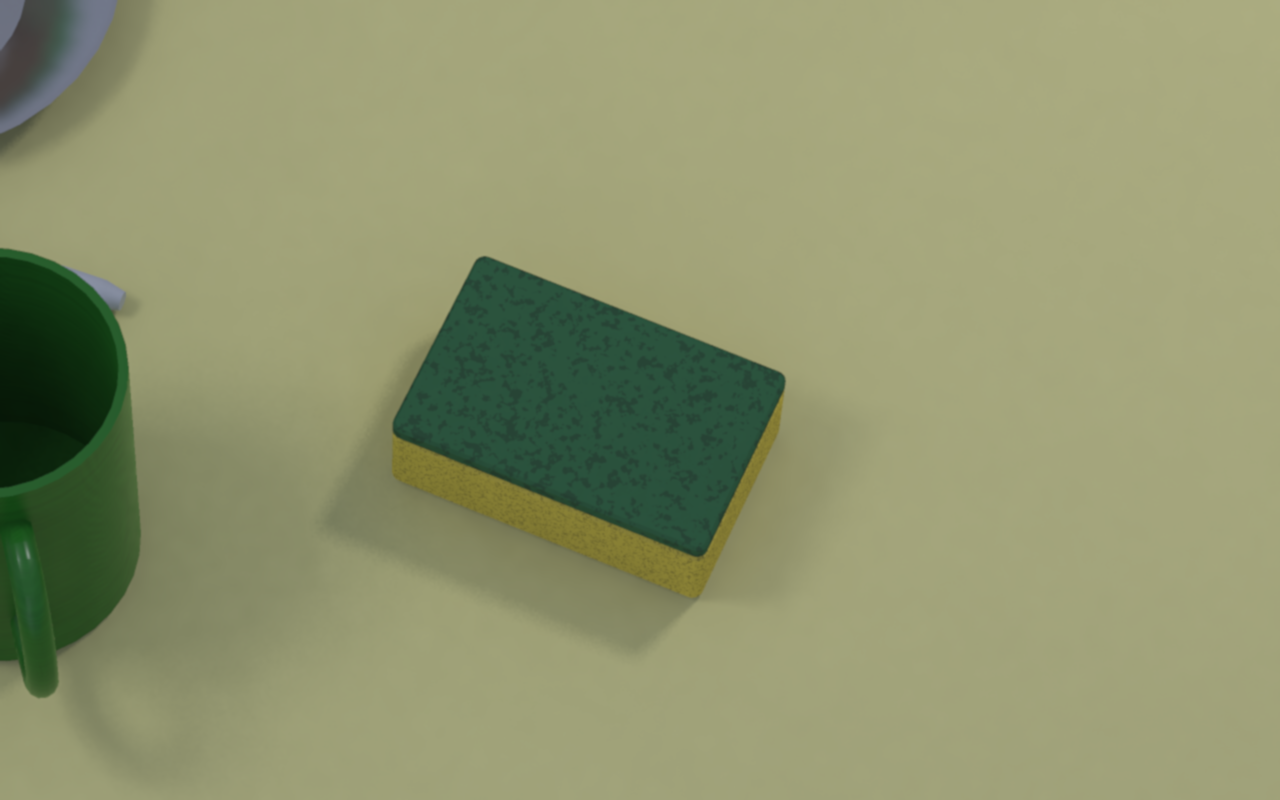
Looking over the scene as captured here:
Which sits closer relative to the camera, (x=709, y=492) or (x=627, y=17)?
(x=709, y=492)

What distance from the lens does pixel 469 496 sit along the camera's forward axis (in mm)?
1806

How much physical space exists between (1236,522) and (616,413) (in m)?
0.202

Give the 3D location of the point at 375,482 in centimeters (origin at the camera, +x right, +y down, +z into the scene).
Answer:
(-8.4, 2.6, 181.9)

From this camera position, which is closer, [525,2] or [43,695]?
[43,695]

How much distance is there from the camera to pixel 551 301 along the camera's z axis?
5.945ft

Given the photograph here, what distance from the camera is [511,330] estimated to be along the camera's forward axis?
180.7 cm

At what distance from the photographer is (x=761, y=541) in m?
1.815

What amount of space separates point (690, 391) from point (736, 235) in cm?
8.6

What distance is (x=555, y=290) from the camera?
1814 mm

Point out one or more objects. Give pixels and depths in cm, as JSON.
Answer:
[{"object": "sponge", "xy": [587, 426], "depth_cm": 179.1}]

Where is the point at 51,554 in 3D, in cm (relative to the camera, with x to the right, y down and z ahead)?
(-17.7, 4.6, 172.8)

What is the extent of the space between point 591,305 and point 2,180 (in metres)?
0.203

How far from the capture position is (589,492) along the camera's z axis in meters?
1.780

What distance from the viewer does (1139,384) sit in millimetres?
1847

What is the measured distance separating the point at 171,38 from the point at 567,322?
18.3 centimetres

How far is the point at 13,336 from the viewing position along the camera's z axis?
1768mm
